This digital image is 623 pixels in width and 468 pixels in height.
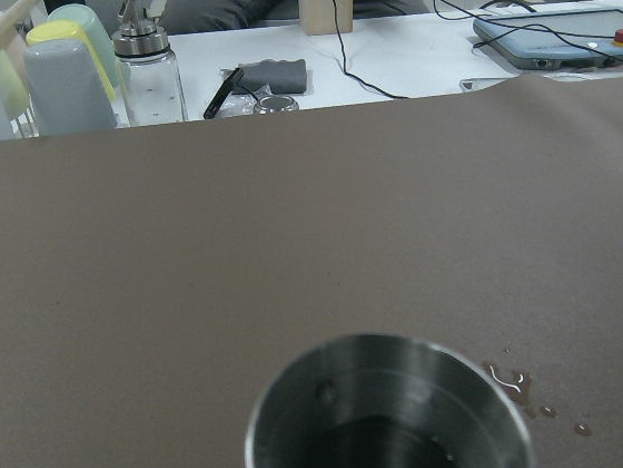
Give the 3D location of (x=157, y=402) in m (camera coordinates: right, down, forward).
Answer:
(-0.068, 0.075, 0.227)

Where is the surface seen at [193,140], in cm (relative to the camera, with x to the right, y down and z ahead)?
(-10.0, -7.8, 43.5)

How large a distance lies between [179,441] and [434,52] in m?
0.867

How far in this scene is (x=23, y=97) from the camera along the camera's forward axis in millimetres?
562

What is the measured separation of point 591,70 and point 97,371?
85.0cm

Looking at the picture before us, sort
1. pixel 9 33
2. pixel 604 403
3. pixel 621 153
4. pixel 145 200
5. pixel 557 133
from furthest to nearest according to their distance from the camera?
pixel 9 33 → pixel 557 133 → pixel 621 153 → pixel 145 200 → pixel 604 403

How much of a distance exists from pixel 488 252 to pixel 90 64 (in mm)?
398

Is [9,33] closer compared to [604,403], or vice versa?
[604,403]

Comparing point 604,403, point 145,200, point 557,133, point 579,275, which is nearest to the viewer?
point 604,403

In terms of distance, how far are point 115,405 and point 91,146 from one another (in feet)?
0.891

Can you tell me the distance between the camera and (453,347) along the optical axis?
0.249m

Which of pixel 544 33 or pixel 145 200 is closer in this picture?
pixel 145 200

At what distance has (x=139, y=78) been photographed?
491 mm

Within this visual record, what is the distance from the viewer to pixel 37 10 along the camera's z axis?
23.86 inches

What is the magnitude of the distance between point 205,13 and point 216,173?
843 mm

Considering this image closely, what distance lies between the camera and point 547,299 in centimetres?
27.4

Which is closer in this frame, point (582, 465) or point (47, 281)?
point (582, 465)

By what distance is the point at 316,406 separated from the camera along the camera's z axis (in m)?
0.106

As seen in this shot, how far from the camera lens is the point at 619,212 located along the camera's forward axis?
1.101 feet

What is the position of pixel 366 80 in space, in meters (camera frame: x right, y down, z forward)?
(0.087, -0.243, 0.827)

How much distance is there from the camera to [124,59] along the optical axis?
1.585 feet

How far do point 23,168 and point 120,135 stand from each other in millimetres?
82

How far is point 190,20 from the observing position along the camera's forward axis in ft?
3.595
